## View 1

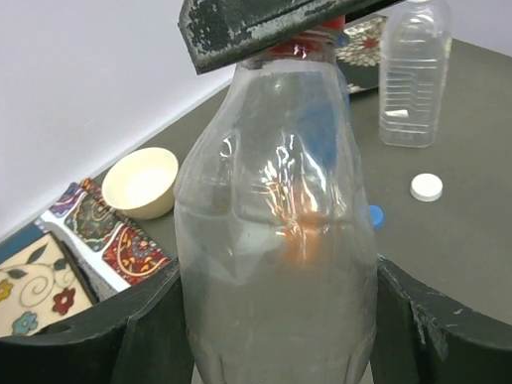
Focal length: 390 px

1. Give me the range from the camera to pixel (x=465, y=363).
Somewhere near 58 mm.
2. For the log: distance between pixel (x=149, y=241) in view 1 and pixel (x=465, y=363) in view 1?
My estimate is 541 mm.
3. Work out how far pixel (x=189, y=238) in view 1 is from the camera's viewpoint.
Roughly 100 mm from the viewpoint.
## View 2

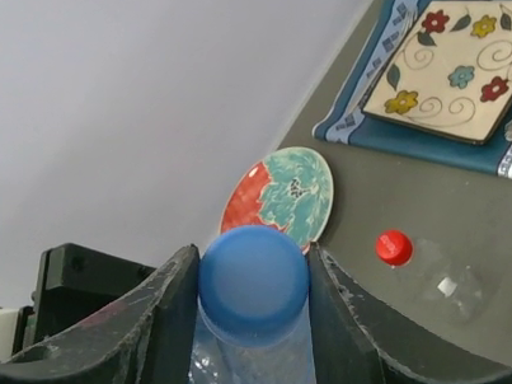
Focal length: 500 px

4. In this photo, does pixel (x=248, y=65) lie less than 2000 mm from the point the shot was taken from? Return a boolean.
True
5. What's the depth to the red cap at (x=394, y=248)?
Estimated at 428 mm.
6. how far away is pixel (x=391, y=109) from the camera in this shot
Approximately 700 mm.
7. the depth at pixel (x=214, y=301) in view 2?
133 mm.
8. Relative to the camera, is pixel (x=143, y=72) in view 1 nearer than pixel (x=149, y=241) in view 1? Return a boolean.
False
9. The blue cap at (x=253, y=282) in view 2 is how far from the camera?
Depth: 134 mm.
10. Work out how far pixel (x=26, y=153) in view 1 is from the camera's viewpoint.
Looks like 643 mm.
